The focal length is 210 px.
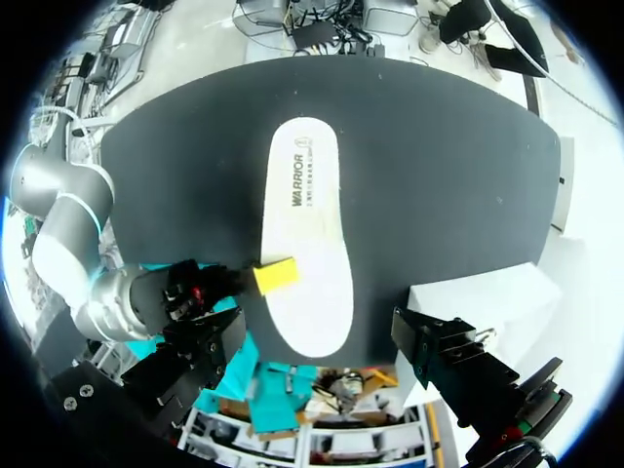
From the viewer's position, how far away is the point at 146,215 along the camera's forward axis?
13.21 inches

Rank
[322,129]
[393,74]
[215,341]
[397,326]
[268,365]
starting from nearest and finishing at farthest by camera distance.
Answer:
[215,341], [397,326], [322,129], [393,74], [268,365]

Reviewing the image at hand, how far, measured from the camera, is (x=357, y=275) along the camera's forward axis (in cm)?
35.4

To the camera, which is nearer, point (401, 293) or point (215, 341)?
point (215, 341)

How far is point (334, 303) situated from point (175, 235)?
13.90 inches

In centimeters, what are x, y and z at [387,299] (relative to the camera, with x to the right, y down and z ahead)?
(13.4, 11.6, 37.3)

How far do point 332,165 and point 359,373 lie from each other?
1.87 m

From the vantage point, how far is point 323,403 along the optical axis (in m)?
1.33

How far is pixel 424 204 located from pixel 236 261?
1.119ft

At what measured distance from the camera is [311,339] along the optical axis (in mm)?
189

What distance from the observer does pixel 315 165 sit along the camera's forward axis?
18.3 centimetres

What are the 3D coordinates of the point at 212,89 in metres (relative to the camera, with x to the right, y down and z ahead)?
(-0.172, -0.244, 0.232)

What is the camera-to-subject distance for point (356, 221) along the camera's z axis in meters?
0.31

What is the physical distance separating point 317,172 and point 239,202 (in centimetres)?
18.1

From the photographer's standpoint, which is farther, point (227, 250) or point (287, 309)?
point (227, 250)

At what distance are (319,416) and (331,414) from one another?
0.511 feet

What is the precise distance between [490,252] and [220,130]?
545 mm

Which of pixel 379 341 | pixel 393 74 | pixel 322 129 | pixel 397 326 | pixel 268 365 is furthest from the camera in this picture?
pixel 268 365

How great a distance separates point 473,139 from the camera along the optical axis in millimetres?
236

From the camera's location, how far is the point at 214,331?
0.07m

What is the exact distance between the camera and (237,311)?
97 mm

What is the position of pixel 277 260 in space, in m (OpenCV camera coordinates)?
(-0.037, 0.019, 0.183)

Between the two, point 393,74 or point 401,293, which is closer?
point 393,74
